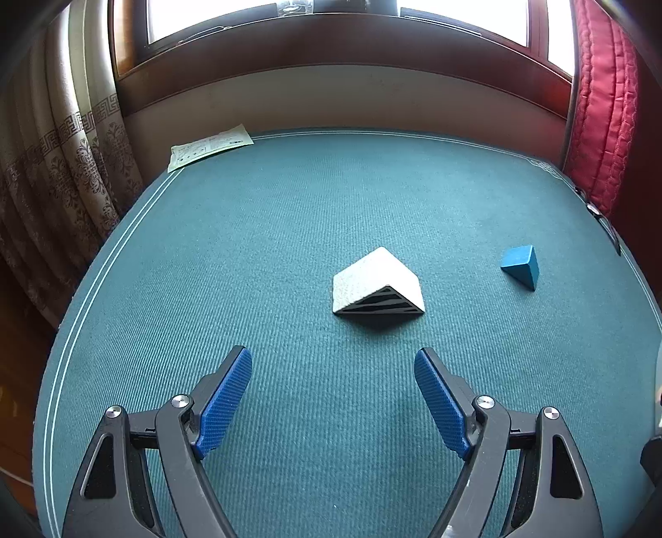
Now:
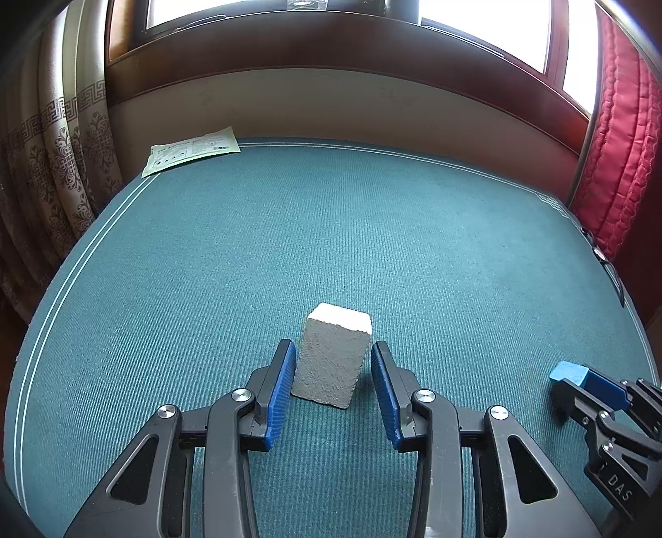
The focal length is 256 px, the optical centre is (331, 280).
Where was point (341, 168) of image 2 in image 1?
[343, 150]
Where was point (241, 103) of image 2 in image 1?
[247, 103]
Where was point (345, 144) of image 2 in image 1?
[345, 130]
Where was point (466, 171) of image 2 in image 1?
[459, 144]
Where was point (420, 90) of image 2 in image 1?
[408, 75]
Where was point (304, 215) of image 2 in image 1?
[314, 189]
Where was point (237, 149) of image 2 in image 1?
[250, 142]
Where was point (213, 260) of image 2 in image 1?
[242, 229]
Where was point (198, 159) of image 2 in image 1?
[217, 153]
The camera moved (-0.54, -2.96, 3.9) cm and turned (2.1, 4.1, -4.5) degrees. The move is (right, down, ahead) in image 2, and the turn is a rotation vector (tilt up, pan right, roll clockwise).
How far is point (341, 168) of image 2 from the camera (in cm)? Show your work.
Same point in image 1: (343, 150)
Lens distortion: too large to triangulate
Estimated depth ≈ 28.3 cm
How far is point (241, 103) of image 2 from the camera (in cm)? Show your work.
Same point in image 1: (247, 103)
Lens distortion: too large to triangulate
Estimated depth ≈ 33.7 cm
